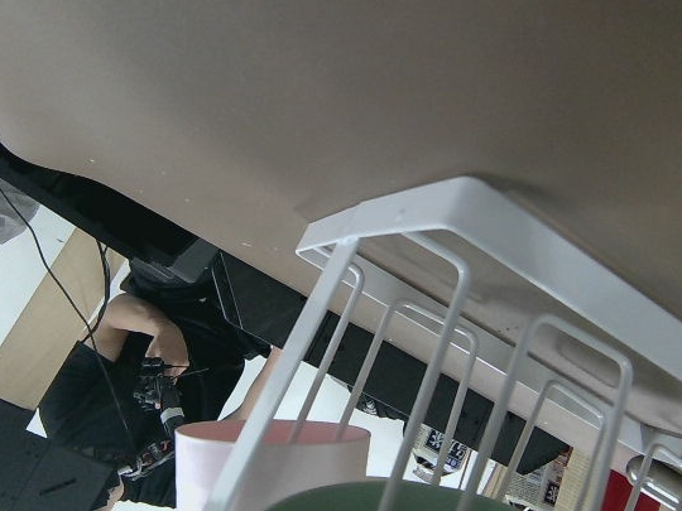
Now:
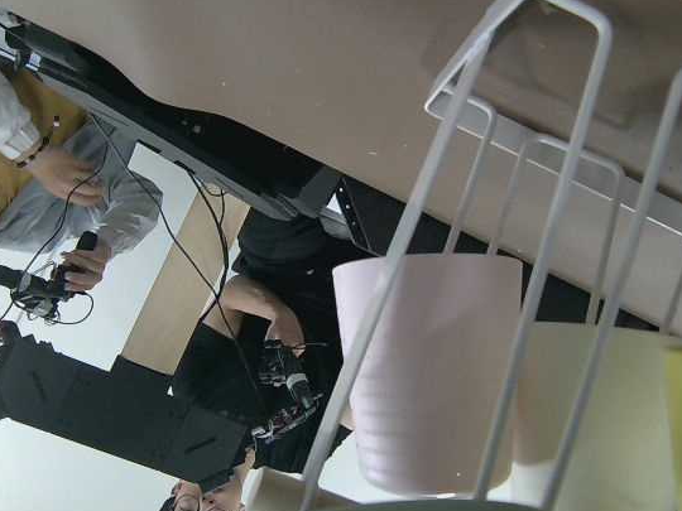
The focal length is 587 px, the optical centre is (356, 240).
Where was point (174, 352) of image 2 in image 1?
[39, 384]
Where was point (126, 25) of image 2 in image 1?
out of view
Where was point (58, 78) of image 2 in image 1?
out of view
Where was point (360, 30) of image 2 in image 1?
[225, 170]
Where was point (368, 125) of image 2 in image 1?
[242, 229]
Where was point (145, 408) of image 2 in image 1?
out of view
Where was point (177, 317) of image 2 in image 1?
[45, 348]
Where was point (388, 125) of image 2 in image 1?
[262, 235]
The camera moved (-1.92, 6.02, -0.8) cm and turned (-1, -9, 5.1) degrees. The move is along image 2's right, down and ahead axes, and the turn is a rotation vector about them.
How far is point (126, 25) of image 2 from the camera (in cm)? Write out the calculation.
Same point in image 1: out of view, so can't triangulate
Depth ~ 35.2 cm
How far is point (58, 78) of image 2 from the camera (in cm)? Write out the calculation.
Same point in image 1: out of view, so can't triangulate
Depth ~ 46.3 cm
